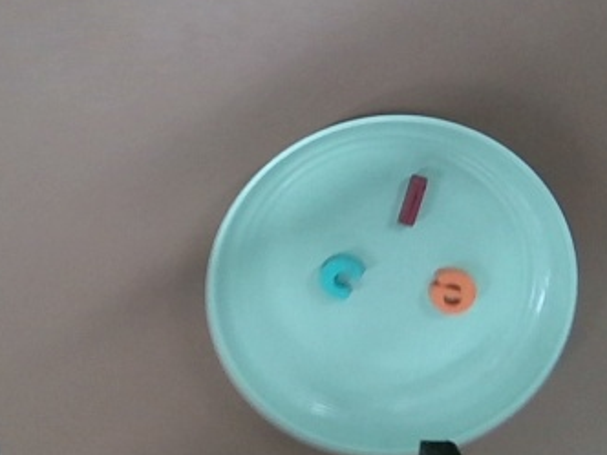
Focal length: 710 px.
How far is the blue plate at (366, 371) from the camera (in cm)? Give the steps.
Physical size ≈ 19.7 cm
Edges: (211, 331), (571, 241)
Apparent size = √((571 - 211)² + (331 - 241)²) = 371 px
Depth = focal length × physical size / apparent size = 710 × 19.7 / 371 = 37.7 cm
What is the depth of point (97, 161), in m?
0.394
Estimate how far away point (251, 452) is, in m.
0.435
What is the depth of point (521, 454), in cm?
42.7
